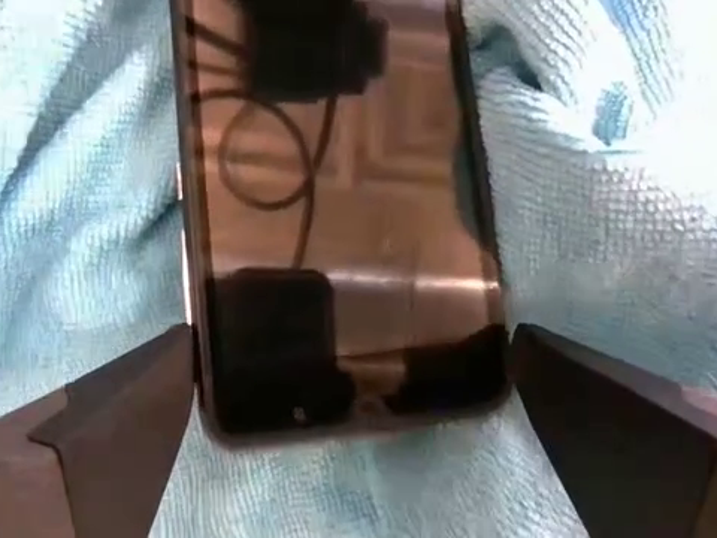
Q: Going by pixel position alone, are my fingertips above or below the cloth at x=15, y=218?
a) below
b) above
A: a) below
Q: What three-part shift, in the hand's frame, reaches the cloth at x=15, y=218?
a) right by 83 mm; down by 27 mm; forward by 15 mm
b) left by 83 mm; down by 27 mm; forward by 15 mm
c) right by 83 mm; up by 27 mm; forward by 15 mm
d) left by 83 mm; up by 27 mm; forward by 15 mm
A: d) left by 83 mm; up by 27 mm; forward by 15 mm
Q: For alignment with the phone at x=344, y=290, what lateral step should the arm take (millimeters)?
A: left by 6 mm
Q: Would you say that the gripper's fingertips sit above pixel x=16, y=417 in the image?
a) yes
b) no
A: a) yes
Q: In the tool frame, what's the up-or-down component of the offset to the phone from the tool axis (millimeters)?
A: up by 13 mm
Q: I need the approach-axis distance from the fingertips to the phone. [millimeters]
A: 5 mm
